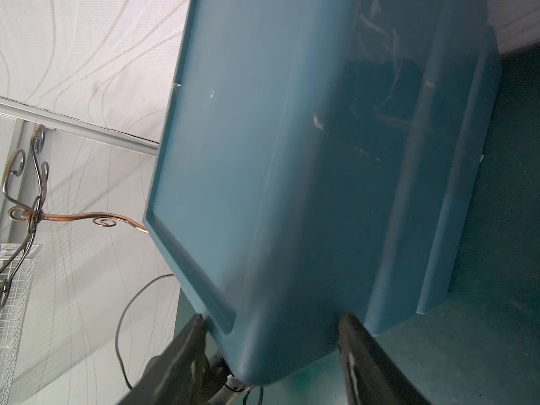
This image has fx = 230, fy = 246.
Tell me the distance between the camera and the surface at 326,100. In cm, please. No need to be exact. 7
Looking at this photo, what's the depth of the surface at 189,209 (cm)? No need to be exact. 14
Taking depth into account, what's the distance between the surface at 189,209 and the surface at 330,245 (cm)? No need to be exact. 9
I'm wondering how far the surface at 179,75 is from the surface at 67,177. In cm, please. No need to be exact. 59
